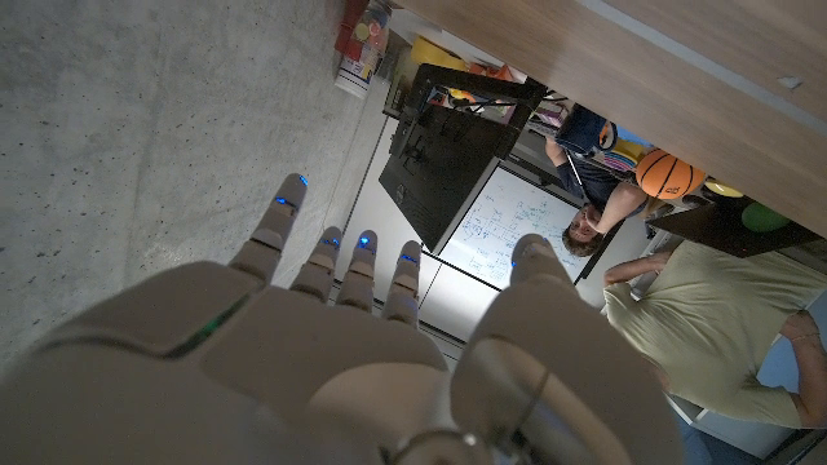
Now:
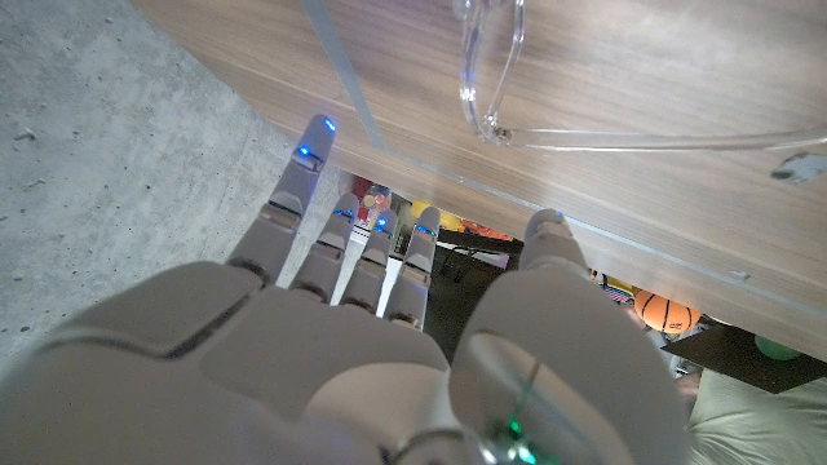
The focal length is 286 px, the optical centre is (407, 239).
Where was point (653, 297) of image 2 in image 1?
[659, 161]
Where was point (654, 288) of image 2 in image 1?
[668, 139]
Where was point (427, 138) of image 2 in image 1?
out of view
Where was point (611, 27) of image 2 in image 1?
out of view
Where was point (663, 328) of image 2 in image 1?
[658, 194]
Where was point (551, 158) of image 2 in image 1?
out of view
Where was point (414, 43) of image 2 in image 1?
out of view
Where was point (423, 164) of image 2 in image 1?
out of view
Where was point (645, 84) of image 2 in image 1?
out of view
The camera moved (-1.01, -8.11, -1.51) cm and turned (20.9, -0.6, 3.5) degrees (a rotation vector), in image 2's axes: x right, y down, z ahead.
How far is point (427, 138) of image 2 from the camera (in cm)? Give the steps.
Same point in image 1: out of view, so can't triangulate
Depth by eye ≈ 29.1 cm
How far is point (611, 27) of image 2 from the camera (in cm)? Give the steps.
Same point in image 1: out of view, so can't triangulate
Depth by eye ≈ 11.4 cm
